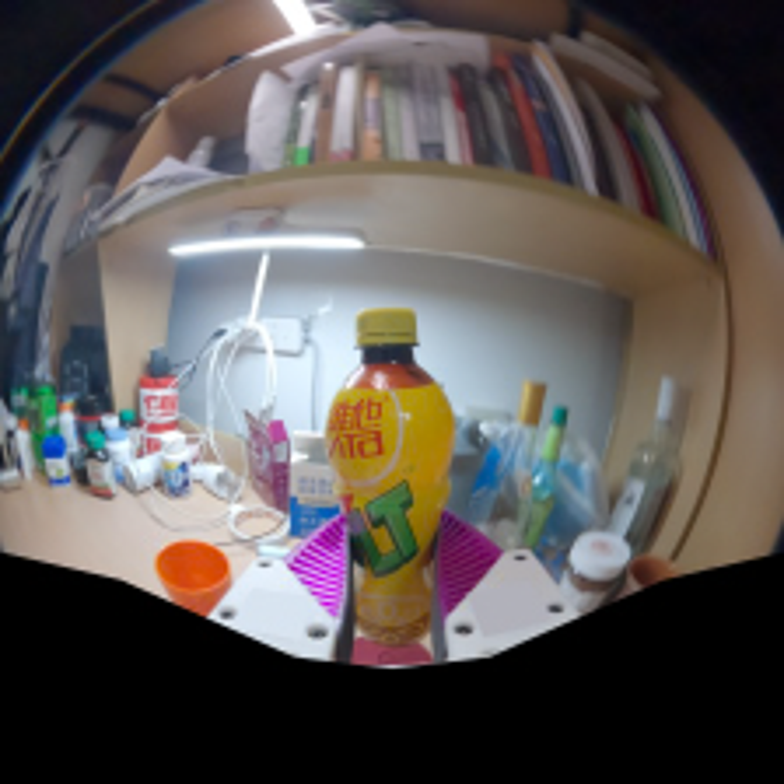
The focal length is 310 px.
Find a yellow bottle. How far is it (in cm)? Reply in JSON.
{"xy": [390, 428], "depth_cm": 9.6}
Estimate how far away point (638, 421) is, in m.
0.408
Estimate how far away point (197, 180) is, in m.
0.233
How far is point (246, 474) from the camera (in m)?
0.518
